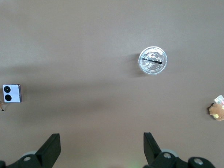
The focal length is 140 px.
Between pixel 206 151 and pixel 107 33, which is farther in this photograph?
pixel 206 151

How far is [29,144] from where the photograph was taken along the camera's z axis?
0.716m

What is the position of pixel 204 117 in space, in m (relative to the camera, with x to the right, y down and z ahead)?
(0.431, 0.157, 0.657)

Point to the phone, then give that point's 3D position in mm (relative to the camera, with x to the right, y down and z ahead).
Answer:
(12, 93), at (-468, 45, 656)

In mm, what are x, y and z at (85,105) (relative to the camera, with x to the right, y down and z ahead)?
(-127, 100, 670)

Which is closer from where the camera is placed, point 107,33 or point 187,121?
point 107,33

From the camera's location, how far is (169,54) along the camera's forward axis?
0.616 metres

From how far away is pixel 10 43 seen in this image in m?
0.635

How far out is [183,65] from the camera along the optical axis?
62.1 centimetres

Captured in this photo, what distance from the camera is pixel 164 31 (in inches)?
23.63

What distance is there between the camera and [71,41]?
623 millimetres

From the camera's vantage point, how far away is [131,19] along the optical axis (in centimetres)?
59.8

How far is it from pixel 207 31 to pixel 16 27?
0.829 meters

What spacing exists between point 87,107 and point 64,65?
0.218 m

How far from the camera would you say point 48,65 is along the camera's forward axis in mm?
645

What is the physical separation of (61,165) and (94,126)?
283mm

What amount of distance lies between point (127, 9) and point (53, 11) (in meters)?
0.316
